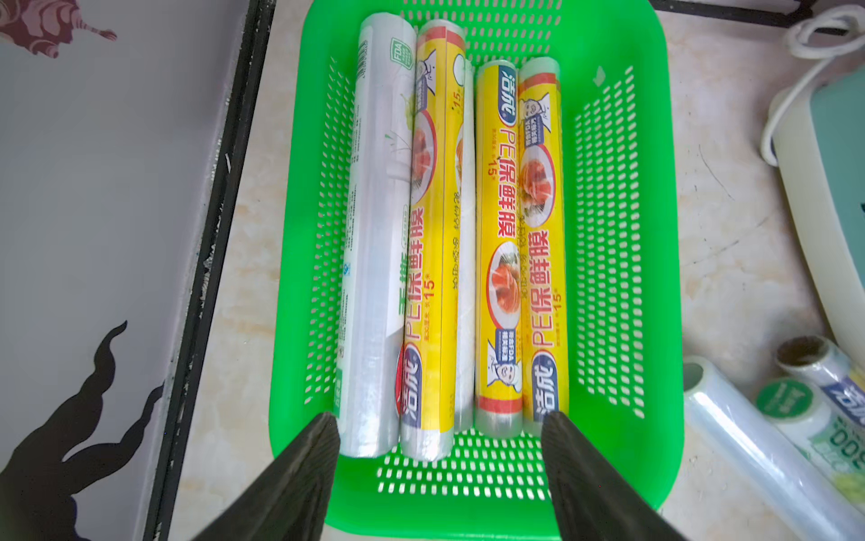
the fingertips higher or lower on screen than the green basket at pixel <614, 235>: lower
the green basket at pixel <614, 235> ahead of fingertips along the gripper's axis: 15.9 cm
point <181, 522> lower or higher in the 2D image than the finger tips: lower
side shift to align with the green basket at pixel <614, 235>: right 14.1 cm
